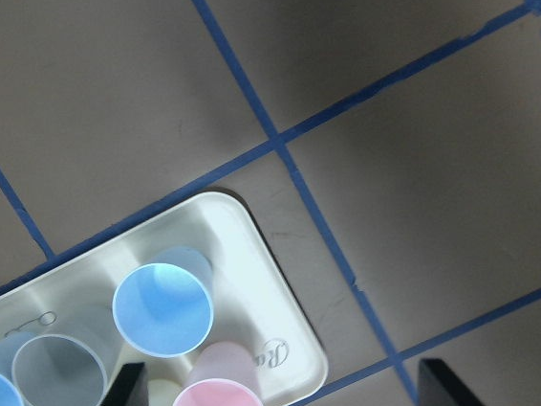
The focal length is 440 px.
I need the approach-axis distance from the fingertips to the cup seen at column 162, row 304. ~0.217 m.
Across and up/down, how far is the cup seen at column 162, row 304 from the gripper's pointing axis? Left by 0.083 m, down by 0.046 m.
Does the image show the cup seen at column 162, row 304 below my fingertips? No.
